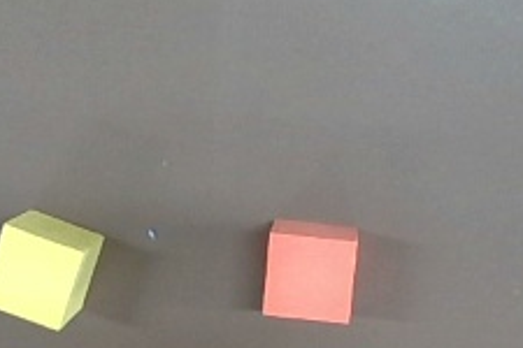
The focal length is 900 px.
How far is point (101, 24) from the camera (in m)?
0.654
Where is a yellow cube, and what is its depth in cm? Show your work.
Location: (40, 274)
Opposite edges: (25, 320), (58, 221)
Size in the image = √((58 − 25)² + (320 − 221)²) = 104 px
Physical size ≈ 7.6 cm
Distance from the camera = focal length × physical size ÷ size in the image = 900 × 7.6 ÷ 104 = 65.8 cm
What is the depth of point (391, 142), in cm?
66.4
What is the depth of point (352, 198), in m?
0.674
